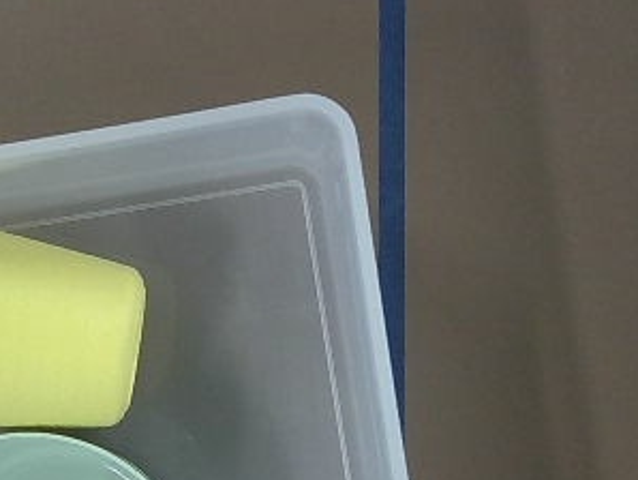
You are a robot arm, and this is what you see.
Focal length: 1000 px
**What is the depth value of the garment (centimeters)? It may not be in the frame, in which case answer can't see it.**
can't see it

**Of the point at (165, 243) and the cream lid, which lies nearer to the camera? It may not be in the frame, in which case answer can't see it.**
can't see it

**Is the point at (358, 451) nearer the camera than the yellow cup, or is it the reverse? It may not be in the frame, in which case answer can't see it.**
The yellow cup, by the look of it.

